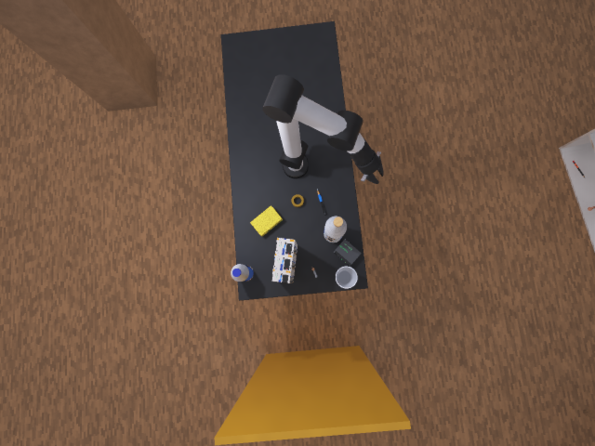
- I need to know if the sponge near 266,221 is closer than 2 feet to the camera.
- No.
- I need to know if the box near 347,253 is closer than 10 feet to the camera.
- Yes.
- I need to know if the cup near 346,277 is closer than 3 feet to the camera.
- No.
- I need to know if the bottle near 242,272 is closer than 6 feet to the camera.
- Yes.
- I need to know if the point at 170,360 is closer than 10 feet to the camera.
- Yes.
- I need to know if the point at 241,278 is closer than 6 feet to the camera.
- Yes.
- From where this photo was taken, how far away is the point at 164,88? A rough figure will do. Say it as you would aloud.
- Eight feet.
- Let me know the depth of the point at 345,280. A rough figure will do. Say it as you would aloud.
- Five feet.
